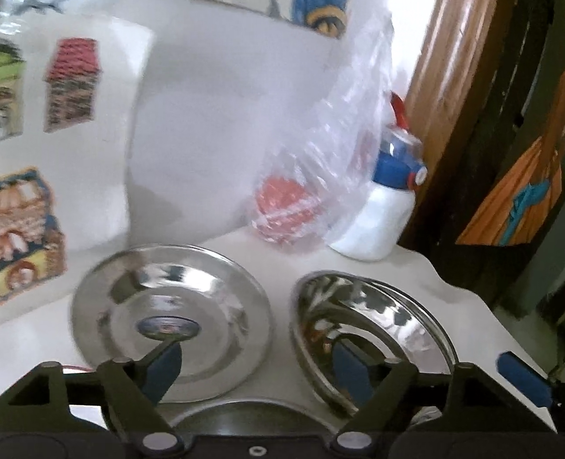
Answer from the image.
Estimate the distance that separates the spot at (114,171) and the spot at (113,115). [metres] The vector from the spot at (114,171) to the spot at (113,115) has a length of 0.047 m.
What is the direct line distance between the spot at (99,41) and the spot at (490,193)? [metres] Taking depth into account, the spot at (99,41) and the spot at (490,193) are 0.794 m apart.
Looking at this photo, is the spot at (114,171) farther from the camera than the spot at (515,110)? no
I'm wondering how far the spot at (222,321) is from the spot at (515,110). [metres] The spot at (515,110) and the spot at (222,321) sit about 0.691 m from each other.
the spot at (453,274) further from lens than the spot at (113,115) yes
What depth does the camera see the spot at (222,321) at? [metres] Along the camera's viewing axis, the spot at (222,321) is 0.273 m out.
